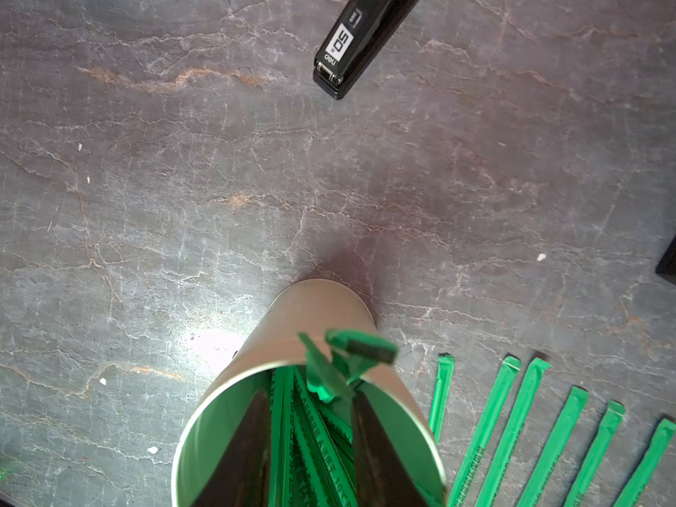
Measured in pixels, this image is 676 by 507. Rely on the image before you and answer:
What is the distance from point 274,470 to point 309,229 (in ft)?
0.55

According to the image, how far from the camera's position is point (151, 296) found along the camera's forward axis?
256 mm

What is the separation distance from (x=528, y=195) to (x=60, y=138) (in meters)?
0.43

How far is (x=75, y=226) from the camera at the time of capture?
9.75 inches

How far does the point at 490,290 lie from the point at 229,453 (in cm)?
25.6

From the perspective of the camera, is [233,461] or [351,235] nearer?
[233,461]

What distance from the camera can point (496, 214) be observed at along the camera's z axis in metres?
0.26

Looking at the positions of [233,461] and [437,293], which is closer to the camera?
[233,461]

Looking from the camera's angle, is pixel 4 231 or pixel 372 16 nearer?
pixel 372 16

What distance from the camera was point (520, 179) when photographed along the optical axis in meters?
0.26

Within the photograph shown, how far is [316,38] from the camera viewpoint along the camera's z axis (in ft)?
0.80

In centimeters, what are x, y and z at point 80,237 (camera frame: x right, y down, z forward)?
(-24.6, -1.4, 24.9)

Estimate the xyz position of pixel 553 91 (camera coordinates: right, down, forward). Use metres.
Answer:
(0.180, -0.128, 0.256)

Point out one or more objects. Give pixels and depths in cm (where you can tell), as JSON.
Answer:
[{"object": "storage container", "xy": [297, 315]}, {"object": "black stapler", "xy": [350, 47], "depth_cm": 21.1}]

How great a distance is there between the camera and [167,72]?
0.790 feet

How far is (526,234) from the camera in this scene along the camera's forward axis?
264mm

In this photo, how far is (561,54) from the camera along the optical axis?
0.832ft

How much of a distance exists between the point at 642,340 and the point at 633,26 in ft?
0.81
